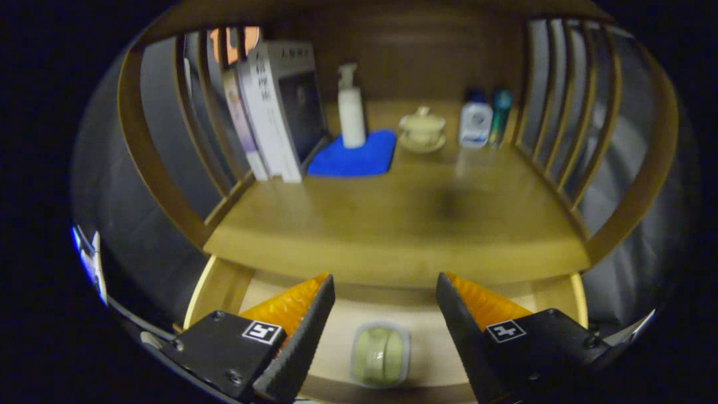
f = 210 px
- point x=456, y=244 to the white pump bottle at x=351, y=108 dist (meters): 0.32
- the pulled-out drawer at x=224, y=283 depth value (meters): 0.26
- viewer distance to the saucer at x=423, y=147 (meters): 0.36
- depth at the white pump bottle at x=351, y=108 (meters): 0.37
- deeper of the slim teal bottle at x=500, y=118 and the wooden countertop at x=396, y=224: slim teal bottle
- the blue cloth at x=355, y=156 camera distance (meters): 0.37
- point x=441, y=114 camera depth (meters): 0.38
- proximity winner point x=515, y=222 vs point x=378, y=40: point x=515, y=222
